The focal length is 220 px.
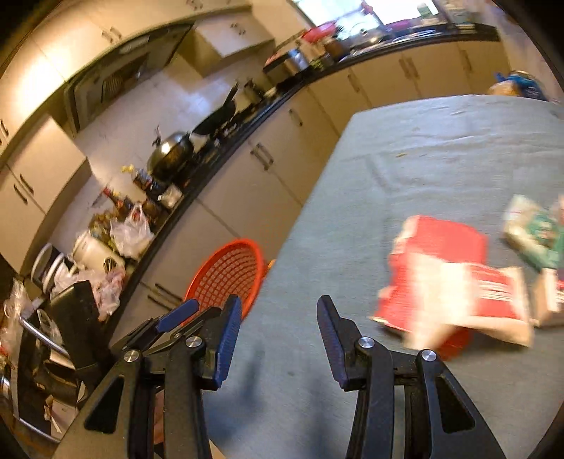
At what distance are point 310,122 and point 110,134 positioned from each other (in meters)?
1.279

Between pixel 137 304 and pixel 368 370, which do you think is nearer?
pixel 368 370

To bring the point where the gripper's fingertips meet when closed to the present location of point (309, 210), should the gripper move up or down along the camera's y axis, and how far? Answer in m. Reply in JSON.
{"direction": "up", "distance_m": 0.087}

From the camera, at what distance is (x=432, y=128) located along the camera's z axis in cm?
26.3

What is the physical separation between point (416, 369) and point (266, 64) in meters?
1.739

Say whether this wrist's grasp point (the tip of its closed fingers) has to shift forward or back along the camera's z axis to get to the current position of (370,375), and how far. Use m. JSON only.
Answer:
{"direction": "back", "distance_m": 0.071}

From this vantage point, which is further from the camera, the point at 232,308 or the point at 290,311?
the point at 290,311

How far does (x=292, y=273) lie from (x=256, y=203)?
2.553 ft

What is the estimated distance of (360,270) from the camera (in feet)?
0.701

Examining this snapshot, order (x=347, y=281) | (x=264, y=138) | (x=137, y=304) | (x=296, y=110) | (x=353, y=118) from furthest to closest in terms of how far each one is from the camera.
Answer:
(x=296, y=110) > (x=264, y=138) > (x=137, y=304) > (x=353, y=118) > (x=347, y=281)

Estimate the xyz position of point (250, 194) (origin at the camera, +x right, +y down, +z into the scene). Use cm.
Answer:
(-12.6, -22.6, 97.9)

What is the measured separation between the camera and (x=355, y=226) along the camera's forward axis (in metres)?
0.253

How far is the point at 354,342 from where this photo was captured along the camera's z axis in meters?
0.077

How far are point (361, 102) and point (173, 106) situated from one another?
1268 millimetres

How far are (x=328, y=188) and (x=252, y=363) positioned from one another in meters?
0.275

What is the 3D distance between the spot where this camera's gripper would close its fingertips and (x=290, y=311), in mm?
112

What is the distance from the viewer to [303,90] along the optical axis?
3.921 feet

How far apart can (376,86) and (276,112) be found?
673 millimetres

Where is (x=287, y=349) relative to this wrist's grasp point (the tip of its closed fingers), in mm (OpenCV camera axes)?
(9, 73, 75)

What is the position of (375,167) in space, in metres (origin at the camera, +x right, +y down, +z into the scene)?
(0.150, -0.118, 0.296)

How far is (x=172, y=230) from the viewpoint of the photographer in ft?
2.432

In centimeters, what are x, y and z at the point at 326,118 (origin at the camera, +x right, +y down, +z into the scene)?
(35.9, -91.5, 137.0)

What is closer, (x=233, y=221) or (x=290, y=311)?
(x=290, y=311)

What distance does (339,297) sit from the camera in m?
0.209

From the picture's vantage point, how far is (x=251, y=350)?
0.751ft

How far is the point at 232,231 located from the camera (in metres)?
0.927

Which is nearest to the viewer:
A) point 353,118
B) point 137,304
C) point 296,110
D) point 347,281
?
point 347,281
